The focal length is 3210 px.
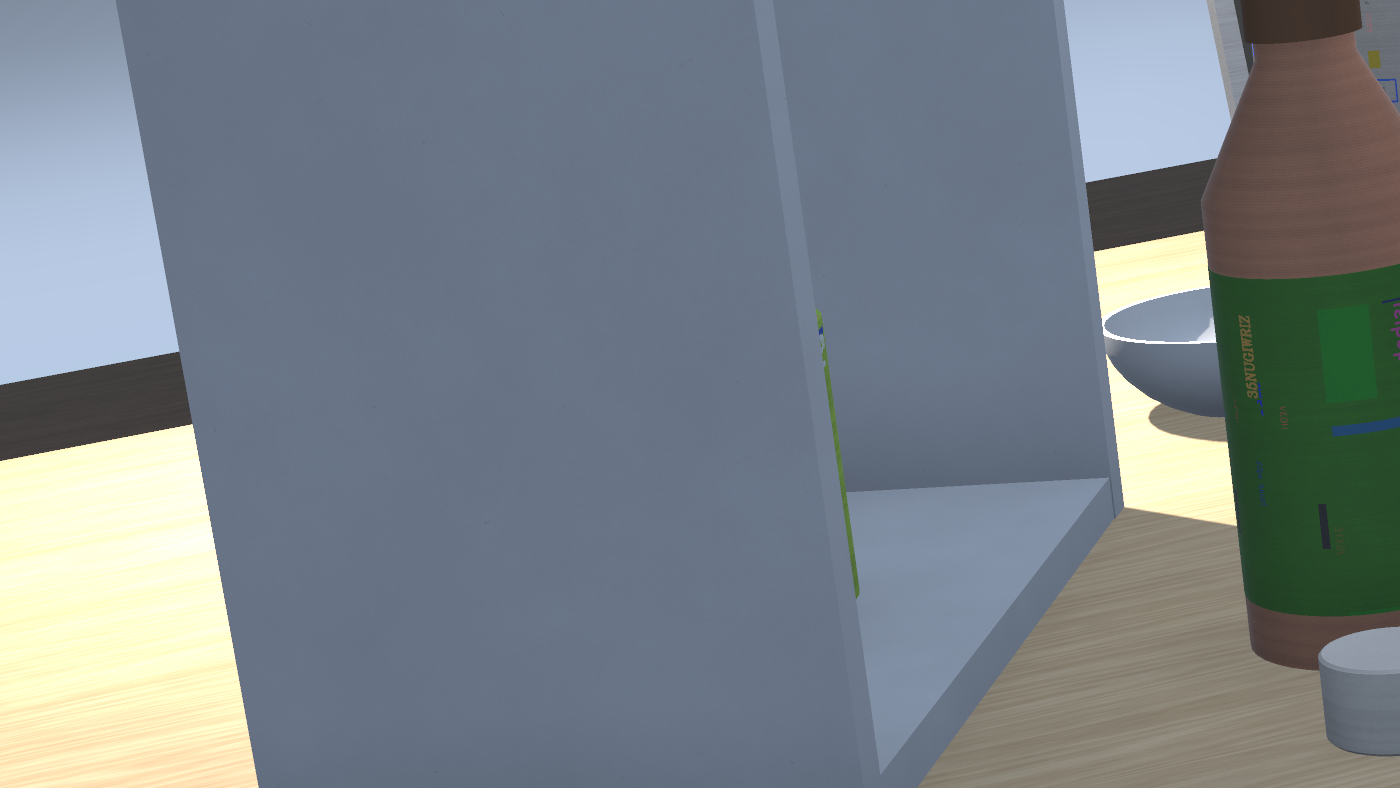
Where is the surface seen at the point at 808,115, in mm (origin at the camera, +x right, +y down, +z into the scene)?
(34, -88, 1013)

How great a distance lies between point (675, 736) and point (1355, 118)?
23.4 centimetres

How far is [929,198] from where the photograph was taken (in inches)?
39.64

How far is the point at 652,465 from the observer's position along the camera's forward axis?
75.0cm

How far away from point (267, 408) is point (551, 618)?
0.09 metres

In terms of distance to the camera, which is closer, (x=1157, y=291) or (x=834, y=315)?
(x=834, y=315)

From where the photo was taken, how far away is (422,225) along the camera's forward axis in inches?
29.70

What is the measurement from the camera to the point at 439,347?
76.1 centimetres

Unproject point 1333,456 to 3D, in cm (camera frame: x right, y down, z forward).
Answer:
(16.2, 1.6, 82.2)

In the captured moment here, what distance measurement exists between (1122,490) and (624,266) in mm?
347

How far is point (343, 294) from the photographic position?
0.77m

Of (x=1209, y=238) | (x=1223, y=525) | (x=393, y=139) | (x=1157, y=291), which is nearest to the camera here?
(x=393, y=139)

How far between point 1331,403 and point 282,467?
0.871ft

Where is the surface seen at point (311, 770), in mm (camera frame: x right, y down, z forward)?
(-97, 94, 801)

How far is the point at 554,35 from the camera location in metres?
0.73

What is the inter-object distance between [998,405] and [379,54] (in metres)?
0.33

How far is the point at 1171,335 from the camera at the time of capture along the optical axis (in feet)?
3.84

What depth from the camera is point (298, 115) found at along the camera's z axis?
75.8cm

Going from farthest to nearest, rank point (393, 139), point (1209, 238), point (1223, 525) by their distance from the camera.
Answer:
1. point (1223, 525)
2. point (1209, 238)
3. point (393, 139)

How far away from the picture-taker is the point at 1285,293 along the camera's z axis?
32.12 inches

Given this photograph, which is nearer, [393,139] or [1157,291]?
[393,139]

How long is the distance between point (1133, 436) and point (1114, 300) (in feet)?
0.80

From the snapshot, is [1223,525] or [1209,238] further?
[1223,525]
